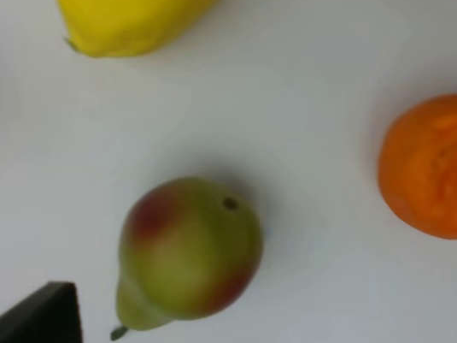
In a straight line, how far is the lemon from the fingertips? Answer in a sentence.
The gap is 15.7 centimetres.
